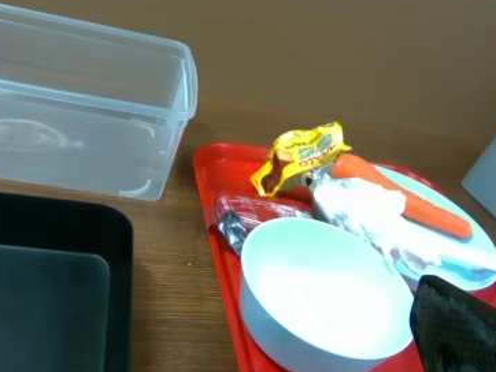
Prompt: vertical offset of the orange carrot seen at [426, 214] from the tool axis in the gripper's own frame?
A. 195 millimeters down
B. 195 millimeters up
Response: A.

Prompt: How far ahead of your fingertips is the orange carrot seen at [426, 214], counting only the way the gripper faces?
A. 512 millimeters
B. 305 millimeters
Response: B.

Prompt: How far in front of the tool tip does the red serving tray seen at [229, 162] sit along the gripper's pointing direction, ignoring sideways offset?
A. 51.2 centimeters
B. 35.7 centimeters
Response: B.

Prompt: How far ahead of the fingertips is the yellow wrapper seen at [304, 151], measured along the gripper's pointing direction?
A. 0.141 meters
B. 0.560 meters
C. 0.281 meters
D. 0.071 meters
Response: C.

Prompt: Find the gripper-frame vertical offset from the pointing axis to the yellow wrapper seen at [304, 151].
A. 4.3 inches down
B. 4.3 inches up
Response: A.

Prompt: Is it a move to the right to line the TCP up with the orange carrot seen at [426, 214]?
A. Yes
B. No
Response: A.

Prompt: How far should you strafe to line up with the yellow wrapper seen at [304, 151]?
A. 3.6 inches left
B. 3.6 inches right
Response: B.

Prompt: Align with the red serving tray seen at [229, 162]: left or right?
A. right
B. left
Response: A.

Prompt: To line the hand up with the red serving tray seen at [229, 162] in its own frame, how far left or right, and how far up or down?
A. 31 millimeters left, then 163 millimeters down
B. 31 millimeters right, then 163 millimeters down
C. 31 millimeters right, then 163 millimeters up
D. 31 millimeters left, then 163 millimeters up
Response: B.

